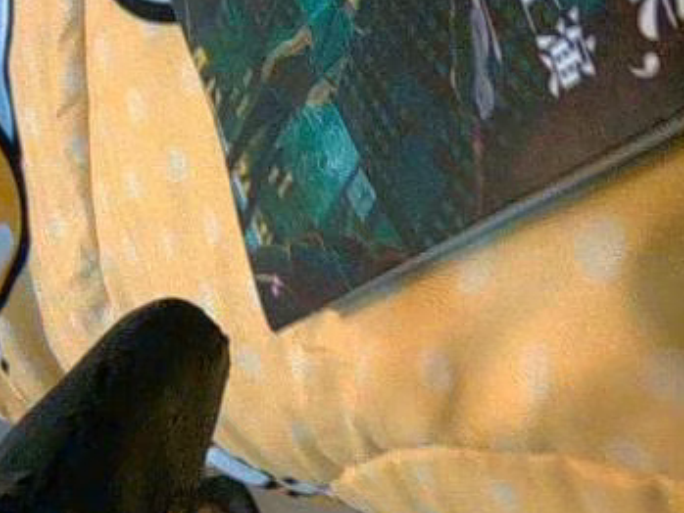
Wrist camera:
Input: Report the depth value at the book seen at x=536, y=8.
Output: 11.1 cm
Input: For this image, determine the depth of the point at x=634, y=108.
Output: 10.2 cm
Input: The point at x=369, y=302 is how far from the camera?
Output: 18.3 cm
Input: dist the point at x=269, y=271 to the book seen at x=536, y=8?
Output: 10.6 cm
